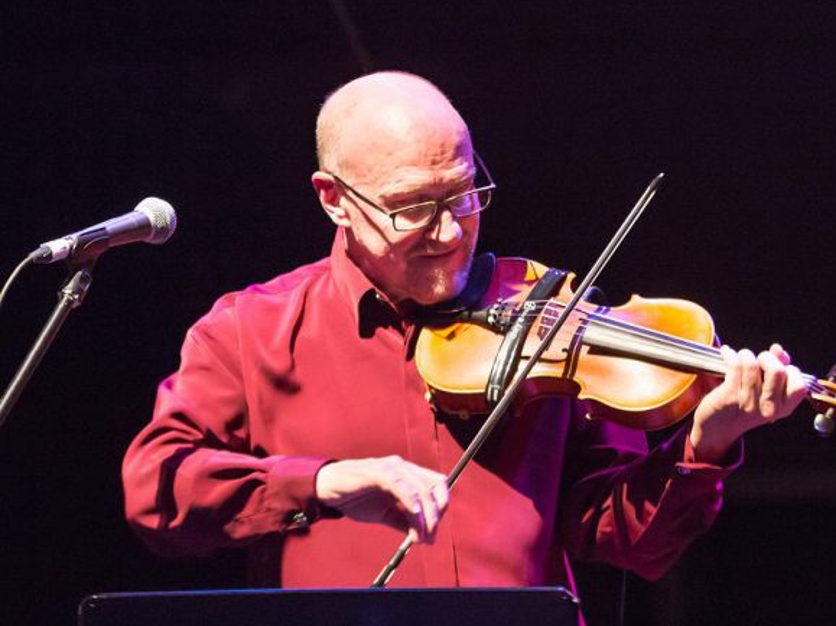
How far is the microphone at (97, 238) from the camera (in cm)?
1067.5
